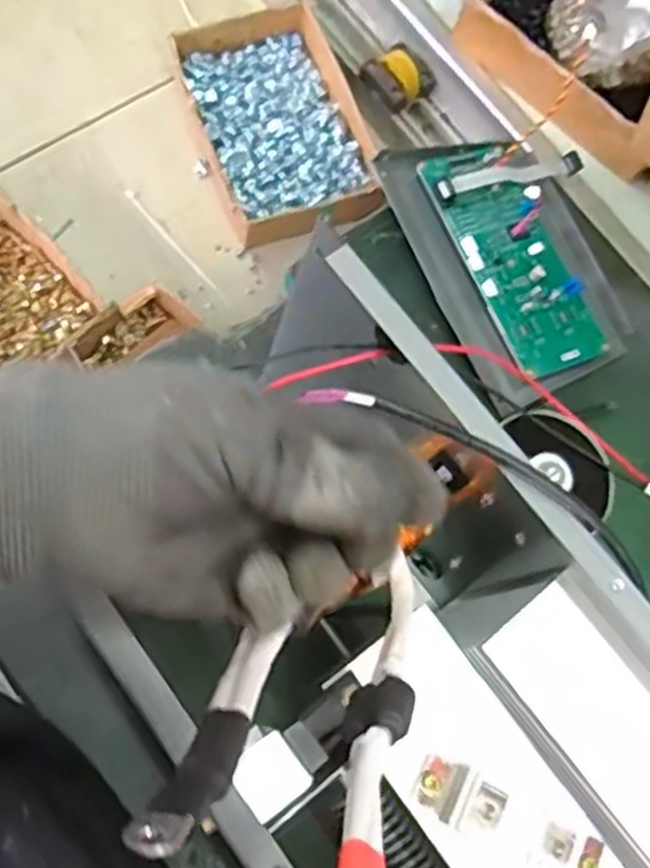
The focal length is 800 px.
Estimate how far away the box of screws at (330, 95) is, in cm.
75.9
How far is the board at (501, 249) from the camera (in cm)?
64.2
